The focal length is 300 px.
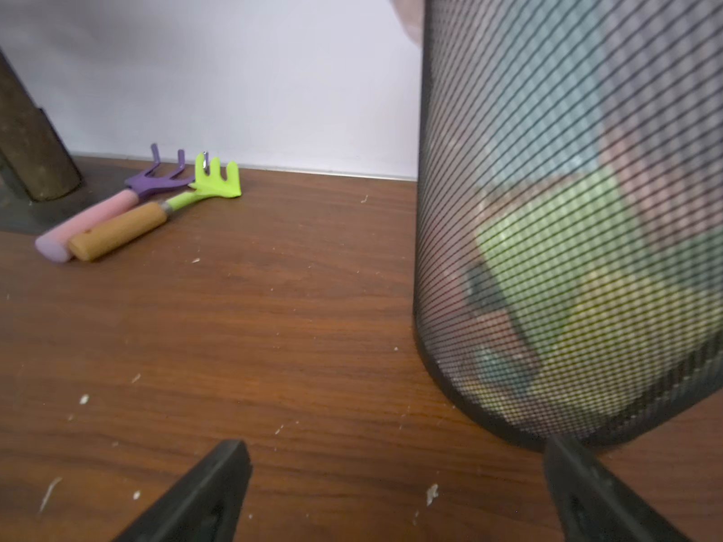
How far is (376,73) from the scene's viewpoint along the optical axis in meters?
0.398

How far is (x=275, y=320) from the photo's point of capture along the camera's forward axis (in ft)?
0.895

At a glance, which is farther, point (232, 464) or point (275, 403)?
point (275, 403)

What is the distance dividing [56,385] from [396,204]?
364 millimetres

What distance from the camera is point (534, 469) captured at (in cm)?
17.7

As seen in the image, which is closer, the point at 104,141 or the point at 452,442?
the point at 452,442

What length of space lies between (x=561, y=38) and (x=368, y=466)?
204mm

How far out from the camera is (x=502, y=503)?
0.546 feet

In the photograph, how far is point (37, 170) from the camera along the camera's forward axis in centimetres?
38.5

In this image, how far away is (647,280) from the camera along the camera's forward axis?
0.093 metres

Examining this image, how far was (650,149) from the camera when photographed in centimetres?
7.3

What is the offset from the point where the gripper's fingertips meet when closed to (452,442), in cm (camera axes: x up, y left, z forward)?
(-5.2, -4.7, 9.8)

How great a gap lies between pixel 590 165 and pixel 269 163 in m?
0.474

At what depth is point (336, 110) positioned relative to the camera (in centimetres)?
43.2

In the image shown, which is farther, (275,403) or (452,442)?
(275,403)

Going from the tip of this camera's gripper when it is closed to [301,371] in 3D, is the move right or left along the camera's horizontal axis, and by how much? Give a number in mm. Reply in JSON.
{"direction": "left", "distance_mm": 56}

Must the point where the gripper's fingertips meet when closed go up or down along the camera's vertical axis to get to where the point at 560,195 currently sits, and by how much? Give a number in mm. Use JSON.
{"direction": "up", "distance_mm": 74}

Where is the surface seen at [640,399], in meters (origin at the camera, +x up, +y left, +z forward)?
(-0.053, -0.124, 0.126)

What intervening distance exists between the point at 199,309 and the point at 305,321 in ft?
0.321

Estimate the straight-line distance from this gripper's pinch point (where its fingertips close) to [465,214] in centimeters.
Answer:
8.7

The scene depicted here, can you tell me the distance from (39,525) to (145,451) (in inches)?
1.92

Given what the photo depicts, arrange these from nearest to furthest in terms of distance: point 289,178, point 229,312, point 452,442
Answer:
1. point 452,442
2. point 229,312
3. point 289,178

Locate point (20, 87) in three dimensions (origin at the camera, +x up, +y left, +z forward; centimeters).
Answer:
(18.9, 37.5, 36.4)

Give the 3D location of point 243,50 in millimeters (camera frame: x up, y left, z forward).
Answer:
(264, 149, 402)

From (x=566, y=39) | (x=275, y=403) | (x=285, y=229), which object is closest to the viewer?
(x=566, y=39)

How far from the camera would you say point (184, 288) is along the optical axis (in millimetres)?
304

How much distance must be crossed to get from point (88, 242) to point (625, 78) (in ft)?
1.389
